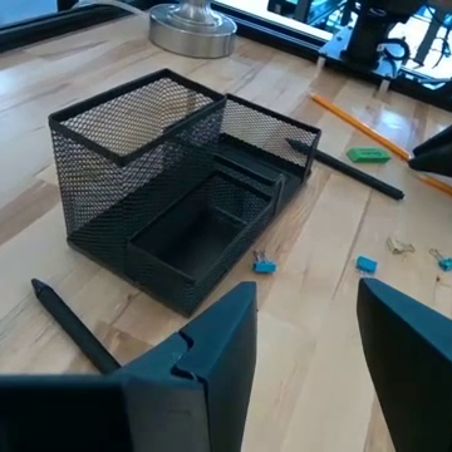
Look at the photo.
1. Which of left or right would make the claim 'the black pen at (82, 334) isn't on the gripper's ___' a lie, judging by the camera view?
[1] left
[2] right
1
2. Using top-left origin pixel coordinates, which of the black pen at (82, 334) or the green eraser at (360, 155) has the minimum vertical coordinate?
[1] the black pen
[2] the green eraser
2
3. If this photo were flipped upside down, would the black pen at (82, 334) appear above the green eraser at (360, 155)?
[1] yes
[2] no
1
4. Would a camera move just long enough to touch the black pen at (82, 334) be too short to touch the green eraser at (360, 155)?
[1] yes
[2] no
1
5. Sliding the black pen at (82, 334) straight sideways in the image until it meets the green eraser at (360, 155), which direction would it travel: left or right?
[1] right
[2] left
1
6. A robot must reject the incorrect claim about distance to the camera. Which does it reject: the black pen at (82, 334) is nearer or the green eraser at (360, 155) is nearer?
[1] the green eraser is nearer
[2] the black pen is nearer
1
